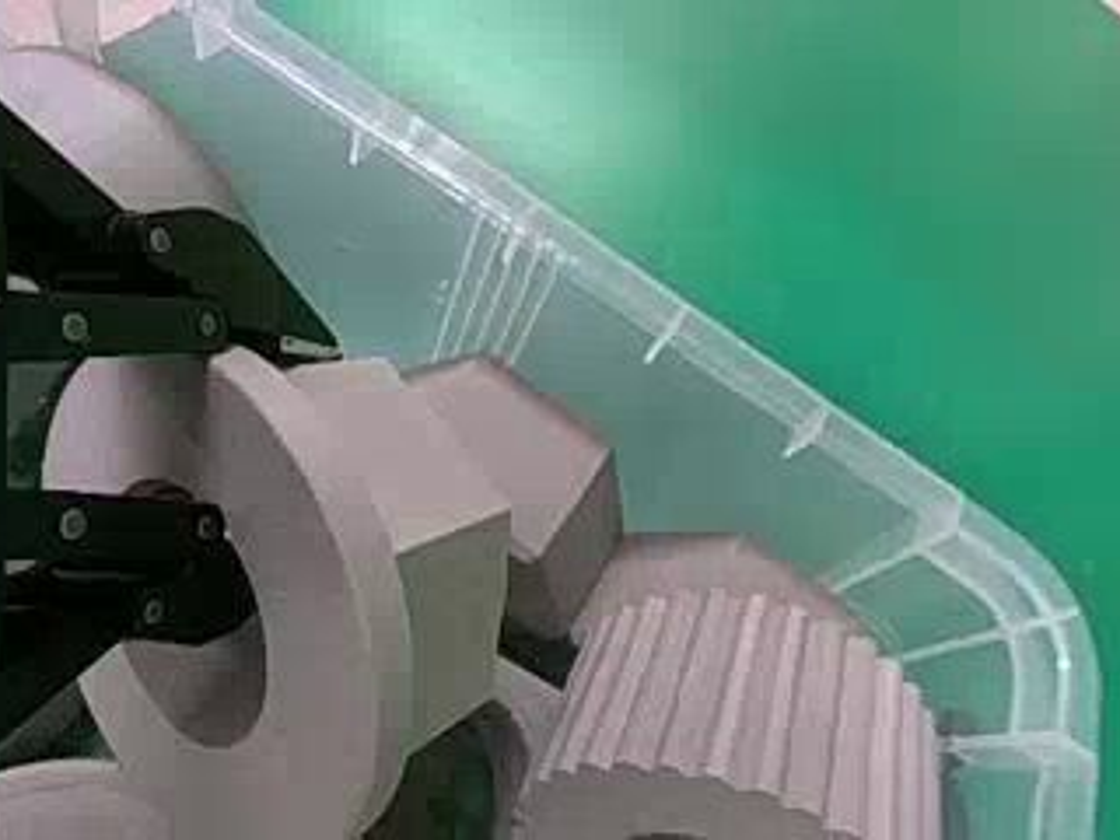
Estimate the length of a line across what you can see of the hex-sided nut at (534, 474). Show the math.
Real span ~ 8.5 cm
Opposite edges: (486, 359), (587, 598)
Apparent span = sqrt((587 - 486)**2 + (598 - 359)**2) = 259 px
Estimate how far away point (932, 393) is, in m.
0.448
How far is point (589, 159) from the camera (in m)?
0.443
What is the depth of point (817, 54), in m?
0.571
